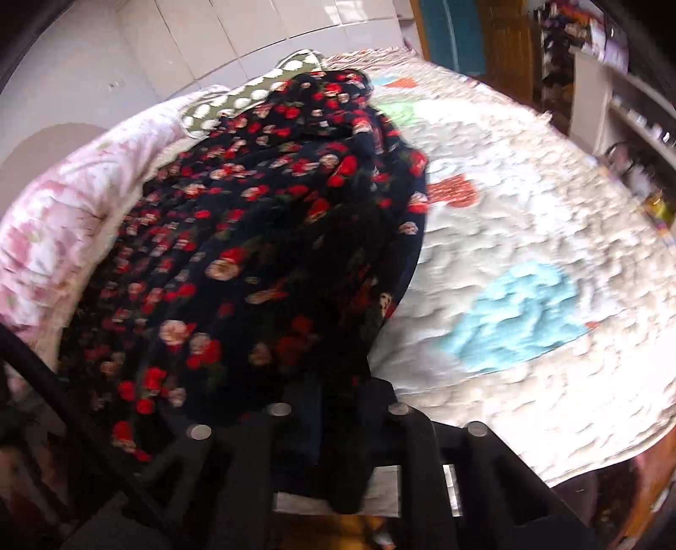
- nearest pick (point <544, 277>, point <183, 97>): point <544, 277>
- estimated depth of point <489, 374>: 103mm
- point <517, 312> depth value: 113mm
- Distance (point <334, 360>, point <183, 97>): 1202mm
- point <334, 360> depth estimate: 115mm
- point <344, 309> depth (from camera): 122mm
